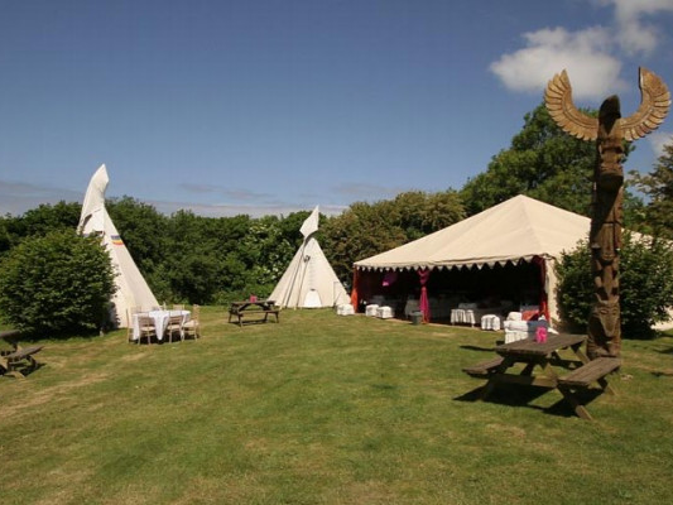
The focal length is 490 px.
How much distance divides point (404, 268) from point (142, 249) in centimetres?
1181

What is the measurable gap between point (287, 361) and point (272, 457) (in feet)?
13.5

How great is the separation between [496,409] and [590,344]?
85.1 inches

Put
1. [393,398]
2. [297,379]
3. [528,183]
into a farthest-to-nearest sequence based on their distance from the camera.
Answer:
[528,183], [297,379], [393,398]

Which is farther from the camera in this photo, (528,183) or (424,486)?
(528,183)

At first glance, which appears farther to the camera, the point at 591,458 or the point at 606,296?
the point at 606,296

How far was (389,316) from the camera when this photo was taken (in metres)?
15.1

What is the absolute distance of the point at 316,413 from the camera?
5434mm

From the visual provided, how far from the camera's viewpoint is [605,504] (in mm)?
3311

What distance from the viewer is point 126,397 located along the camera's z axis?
646 centimetres

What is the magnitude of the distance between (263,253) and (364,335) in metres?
11.8

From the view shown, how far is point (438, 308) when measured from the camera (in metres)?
14.8

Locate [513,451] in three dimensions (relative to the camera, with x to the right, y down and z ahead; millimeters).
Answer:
(1473, 1673, 4258)

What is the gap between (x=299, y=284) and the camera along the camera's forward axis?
18.1 m

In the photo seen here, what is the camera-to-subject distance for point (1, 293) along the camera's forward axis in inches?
434

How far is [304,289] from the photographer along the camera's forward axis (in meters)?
18.0

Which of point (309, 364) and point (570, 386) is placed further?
point (309, 364)

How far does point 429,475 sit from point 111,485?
97.2 inches

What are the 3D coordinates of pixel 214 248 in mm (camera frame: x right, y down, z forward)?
(-5369, -189, 21119)

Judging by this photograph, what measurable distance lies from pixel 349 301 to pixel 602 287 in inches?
458

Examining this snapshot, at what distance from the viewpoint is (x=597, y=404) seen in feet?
18.3

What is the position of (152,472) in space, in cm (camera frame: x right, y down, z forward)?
(-152, 181, 394)

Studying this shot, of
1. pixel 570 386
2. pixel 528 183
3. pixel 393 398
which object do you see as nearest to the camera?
pixel 570 386
